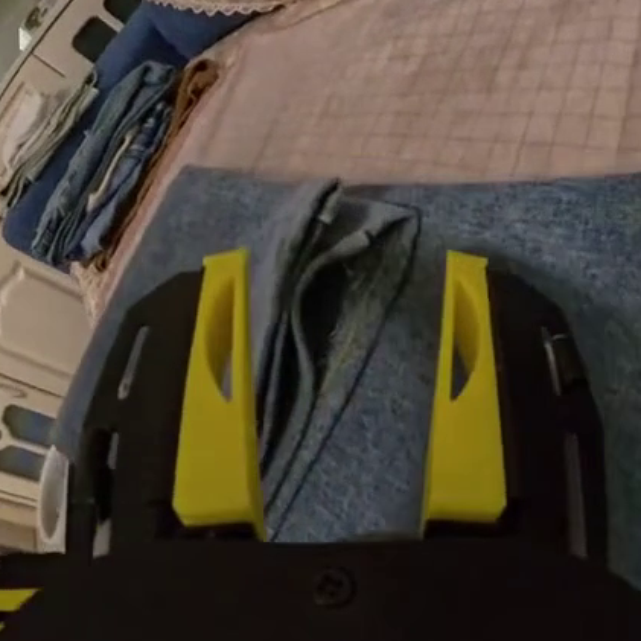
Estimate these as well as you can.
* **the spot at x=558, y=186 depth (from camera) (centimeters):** 16
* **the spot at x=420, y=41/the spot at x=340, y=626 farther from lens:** spot at x=420, y=41
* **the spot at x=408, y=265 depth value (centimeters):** 21
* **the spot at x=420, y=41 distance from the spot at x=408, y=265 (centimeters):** 22
